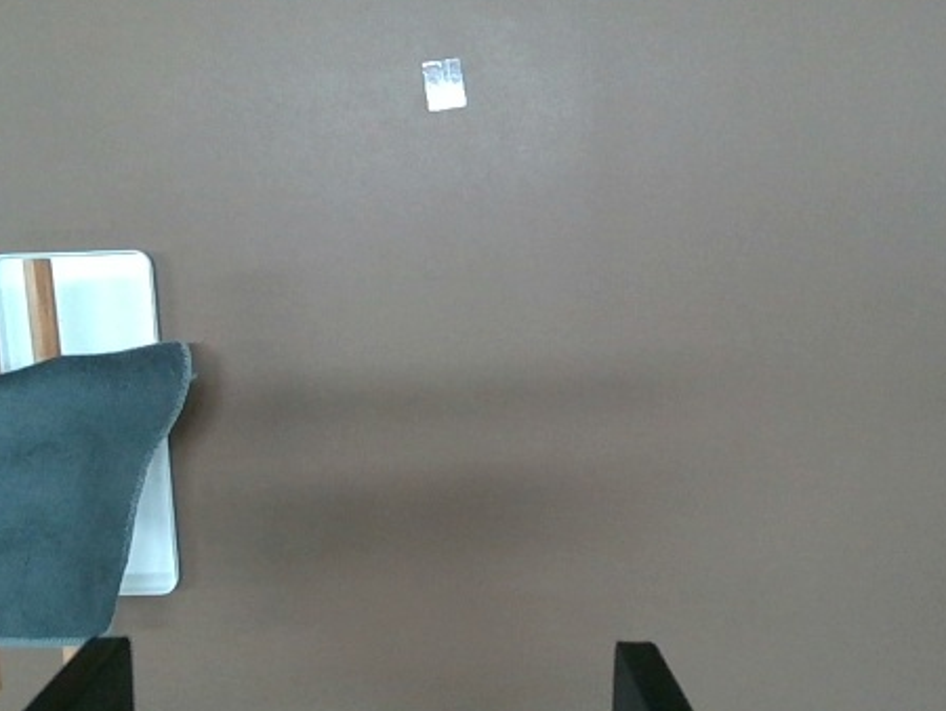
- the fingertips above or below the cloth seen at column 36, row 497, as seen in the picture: below
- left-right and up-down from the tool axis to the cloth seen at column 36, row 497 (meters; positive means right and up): [-0.20, -0.04]
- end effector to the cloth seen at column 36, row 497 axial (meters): 0.27
